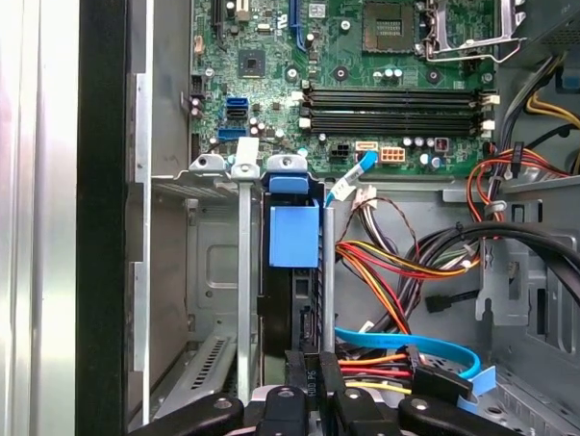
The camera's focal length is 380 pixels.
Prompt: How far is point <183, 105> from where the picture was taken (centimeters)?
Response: 29.0

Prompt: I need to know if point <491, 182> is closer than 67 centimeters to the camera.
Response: Yes

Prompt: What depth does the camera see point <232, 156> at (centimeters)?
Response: 30.3

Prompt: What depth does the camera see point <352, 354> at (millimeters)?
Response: 252

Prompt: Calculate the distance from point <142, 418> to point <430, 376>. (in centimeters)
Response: 11.6

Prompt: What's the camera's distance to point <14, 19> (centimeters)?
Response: 32.2

